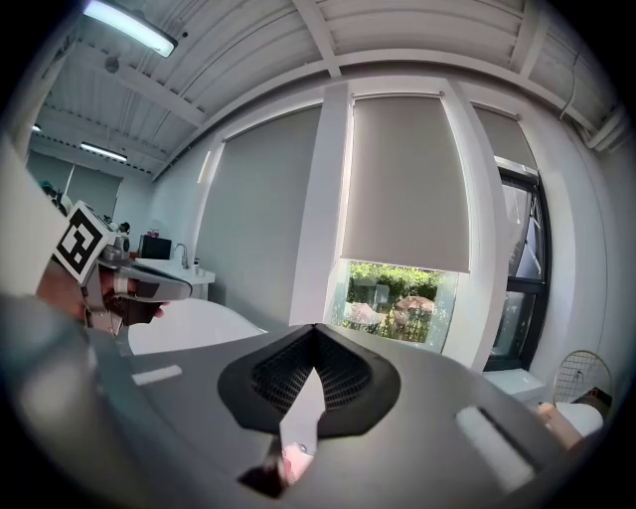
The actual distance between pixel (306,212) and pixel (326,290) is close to 44.9 cm.
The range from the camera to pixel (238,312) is 116.3 cm.
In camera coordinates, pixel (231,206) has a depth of 133.3 cm.
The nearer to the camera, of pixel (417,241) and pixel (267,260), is pixel (417,241).
